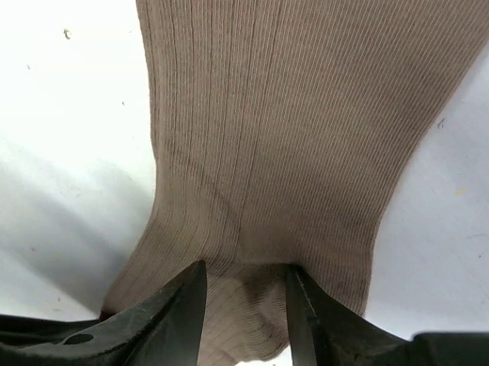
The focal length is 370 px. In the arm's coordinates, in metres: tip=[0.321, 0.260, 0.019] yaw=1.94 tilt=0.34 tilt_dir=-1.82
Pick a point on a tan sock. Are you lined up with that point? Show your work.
Tan sock: pixel (294, 107)
Spot straight below the gripper: (247, 263)
Error right in the image ≈ 0.016 m
Error up in the image ≈ 0.067 m
Image right, in the arm's axes = (cos(yaw), sin(yaw)) = (cos(1.94), sin(1.94)) = (-0.361, 0.933)
Image up, in the arm's axes = (-sin(yaw), cos(yaw)) = (-0.933, -0.361)
Move = error right * image right + error up * image up = 0.016 * (-0.361, 0.933) + 0.067 * (-0.933, -0.361) = (-0.068, -0.009) m
Goal = tip + move = (0.321, 0.260) + (-0.068, -0.009) = (0.253, 0.251) m
Distance to move = sqrt((-0.068)^2 + (-0.009)^2) = 0.069 m
Lined up (within 0.02 m)? 0.069 >= 0.02, so no
